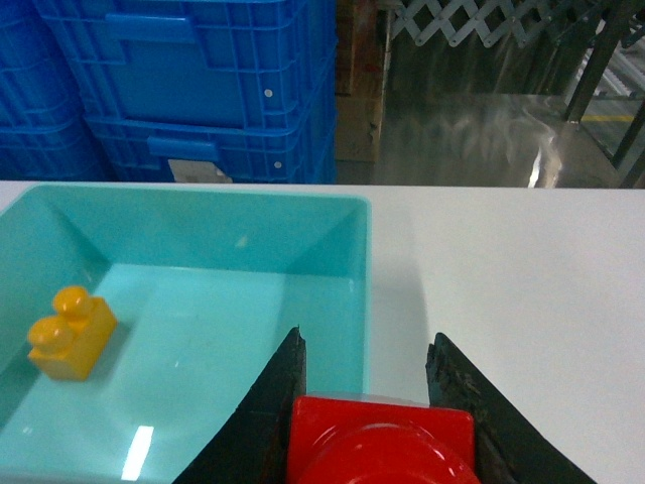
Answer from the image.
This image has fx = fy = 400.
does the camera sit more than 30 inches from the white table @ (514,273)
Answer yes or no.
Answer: no
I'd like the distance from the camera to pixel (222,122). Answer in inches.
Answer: Somewhere near 21.7 inches.
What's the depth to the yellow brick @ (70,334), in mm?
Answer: Roughly 313 millimetres.
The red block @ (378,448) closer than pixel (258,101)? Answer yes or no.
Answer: yes
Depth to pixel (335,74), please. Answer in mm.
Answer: Looks like 915 millimetres.
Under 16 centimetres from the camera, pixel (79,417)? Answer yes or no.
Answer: no
